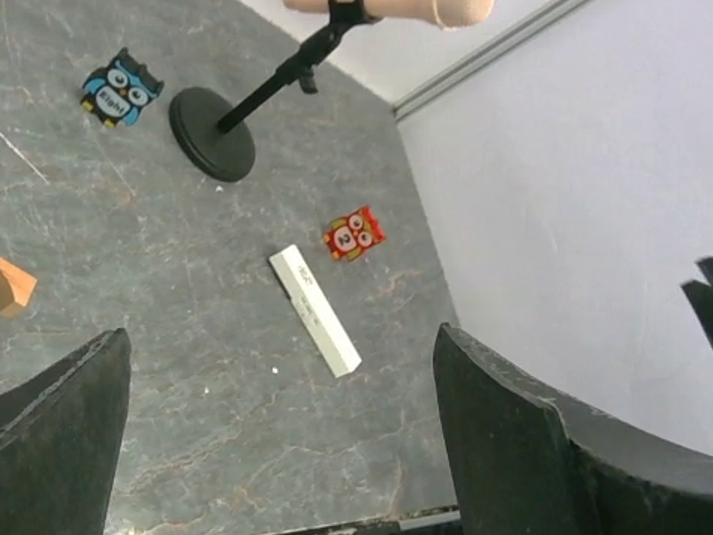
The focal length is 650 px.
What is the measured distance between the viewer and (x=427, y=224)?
1.113 metres

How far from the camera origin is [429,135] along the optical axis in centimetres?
122.7

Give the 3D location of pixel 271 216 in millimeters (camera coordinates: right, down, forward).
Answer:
(-99, -59, 742)

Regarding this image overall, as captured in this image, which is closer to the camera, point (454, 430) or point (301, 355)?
point (454, 430)

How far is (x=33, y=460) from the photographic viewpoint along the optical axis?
8.8cm

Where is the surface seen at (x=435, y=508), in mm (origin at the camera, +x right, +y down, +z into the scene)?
(90, 282, 767)

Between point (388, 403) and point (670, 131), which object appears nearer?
point (388, 403)

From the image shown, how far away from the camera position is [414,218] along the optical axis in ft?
3.536

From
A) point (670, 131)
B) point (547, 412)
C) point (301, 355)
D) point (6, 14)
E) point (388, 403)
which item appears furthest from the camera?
point (670, 131)

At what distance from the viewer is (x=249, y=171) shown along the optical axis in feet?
2.348

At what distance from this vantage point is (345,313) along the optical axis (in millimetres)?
786

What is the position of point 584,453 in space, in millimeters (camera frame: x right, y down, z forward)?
(28, 23, 83)

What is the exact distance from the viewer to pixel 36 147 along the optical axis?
19.90 inches

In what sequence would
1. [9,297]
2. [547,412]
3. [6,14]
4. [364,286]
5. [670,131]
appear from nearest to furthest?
[547,412] < [9,297] < [6,14] < [364,286] < [670,131]

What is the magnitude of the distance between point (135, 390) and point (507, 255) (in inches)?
29.04

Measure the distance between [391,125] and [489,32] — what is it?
0.752ft

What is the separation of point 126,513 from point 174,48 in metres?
0.513

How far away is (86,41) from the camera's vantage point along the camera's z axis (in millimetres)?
607

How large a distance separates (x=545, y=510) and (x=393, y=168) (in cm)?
102.2

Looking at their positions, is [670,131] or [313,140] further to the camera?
[670,131]

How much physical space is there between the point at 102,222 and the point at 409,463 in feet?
1.473

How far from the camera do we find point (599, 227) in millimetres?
1009

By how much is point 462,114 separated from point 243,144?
582 mm
